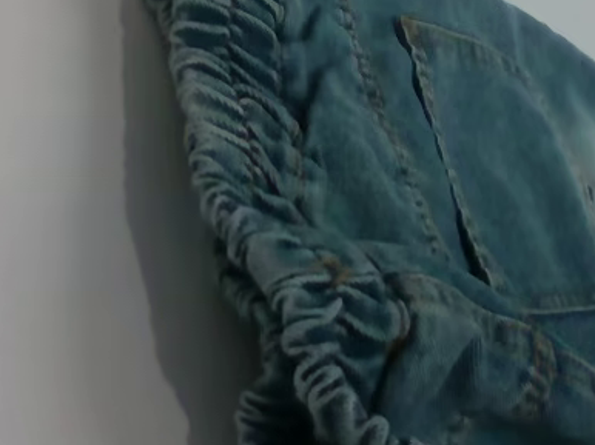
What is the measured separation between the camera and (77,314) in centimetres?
22.2

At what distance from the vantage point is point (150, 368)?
232mm

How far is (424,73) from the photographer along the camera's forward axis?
0.370 metres

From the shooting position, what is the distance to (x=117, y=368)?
225mm

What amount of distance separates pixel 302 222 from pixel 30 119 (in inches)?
3.08

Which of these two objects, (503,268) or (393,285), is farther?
(503,268)

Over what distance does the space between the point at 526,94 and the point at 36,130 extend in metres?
0.271

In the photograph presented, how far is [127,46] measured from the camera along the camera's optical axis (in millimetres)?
270

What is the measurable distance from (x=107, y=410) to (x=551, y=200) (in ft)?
0.848

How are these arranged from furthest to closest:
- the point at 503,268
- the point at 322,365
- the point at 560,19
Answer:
the point at 560,19
the point at 503,268
the point at 322,365

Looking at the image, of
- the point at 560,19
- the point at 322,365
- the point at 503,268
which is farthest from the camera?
the point at 560,19

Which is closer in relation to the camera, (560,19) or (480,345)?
(480,345)

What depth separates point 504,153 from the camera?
401 millimetres

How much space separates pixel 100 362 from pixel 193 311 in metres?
0.034

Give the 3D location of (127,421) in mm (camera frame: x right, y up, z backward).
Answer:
(-39, -46, -221)

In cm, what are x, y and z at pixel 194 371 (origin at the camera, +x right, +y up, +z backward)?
(-2.6, -3.8, -24.2)

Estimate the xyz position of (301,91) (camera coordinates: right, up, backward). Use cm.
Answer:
(0.1, 4.2, -29.8)

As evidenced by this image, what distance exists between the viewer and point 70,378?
21.4 centimetres

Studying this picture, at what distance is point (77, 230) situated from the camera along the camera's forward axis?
0.232 meters

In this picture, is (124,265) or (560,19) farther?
(560,19)

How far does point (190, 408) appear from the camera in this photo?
23.7cm

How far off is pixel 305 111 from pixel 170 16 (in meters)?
0.052
